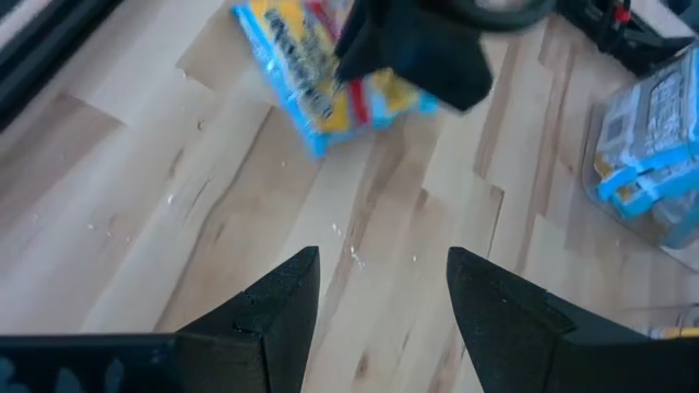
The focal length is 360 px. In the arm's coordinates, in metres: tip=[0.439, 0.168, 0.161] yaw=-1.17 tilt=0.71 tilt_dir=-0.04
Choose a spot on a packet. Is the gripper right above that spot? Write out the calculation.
Packet: at (311, 81)
Spot straight below the gripper: (289, 285)
Error right in the image ≈ 0.004 m
Error up in the image ≈ 0.150 m
Image right, in the arm's axes = (cos(yaw), sin(yaw)) = (cos(-1.17), sin(-1.17)) = (0.390, -0.921)
Image up, in the arm's axes = (-sin(yaw), cos(yaw)) = (0.921, 0.390)
Move = error right × image right + error up × image up = 0.004 × (0.390, -0.921) + 0.150 × (0.921, 0.390) = (0.140, 0.055) m
New position = tip + move = (0.439, 0.168) + (0.140, 0.055) = (0.579, 0.223) m
Length of the move = √(0.140² + 0.055²) = 0.150 m
Lined up (within 0.02 m)? 0.150 ≥ 0.02, so no
